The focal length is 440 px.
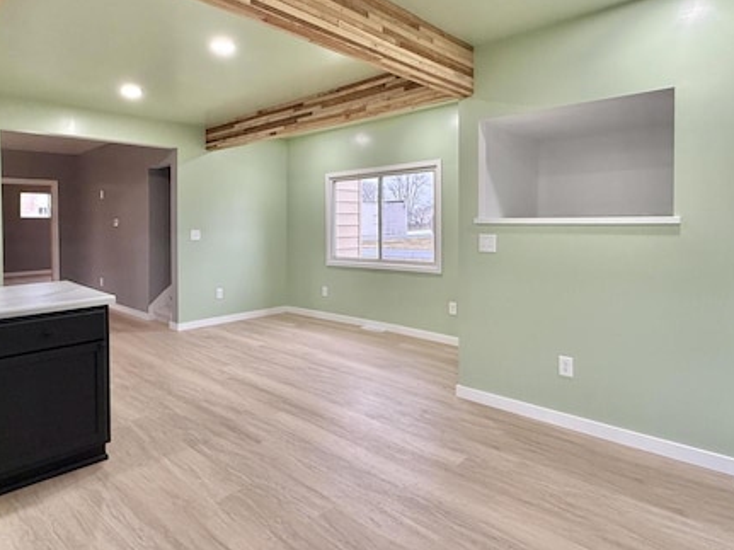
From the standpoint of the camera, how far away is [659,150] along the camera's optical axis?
325 cm

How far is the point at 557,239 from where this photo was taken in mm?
2989

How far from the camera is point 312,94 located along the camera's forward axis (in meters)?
4.14

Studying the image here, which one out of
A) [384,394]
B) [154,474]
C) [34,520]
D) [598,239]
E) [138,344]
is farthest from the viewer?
[138,344]

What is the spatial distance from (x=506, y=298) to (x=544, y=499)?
133 centimetres

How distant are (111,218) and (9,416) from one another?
5.60m

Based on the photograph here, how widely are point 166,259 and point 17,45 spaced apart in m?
3.99

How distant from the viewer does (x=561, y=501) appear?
7.50 ft

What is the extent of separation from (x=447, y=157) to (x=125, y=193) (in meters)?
4.91

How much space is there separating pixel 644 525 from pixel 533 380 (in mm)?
1121

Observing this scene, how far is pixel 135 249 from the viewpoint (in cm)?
641

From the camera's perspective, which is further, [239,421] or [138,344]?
[138,344]

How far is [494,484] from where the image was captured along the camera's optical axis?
2400mm

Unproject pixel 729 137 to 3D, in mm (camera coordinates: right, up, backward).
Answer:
(1872, 733, -2406)

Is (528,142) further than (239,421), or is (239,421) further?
(528,142)

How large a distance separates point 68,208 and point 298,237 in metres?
4.98

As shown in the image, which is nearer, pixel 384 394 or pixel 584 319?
pixel 584 319

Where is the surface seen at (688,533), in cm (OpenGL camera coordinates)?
(134, -108, -209)

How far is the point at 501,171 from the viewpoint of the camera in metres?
3.40

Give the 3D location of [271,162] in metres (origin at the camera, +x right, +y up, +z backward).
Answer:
(-1.43, 1.68, -6.35)

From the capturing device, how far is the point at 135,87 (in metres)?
3.71

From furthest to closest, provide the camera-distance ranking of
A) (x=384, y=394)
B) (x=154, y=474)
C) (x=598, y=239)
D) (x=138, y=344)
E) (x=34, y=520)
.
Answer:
(x=138, y=344)
(x=384, y=394)
(x=598, y=239)
(x=154, y=474)
(x=34, y=520)

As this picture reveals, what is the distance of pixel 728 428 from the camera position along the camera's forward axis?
8.40ft
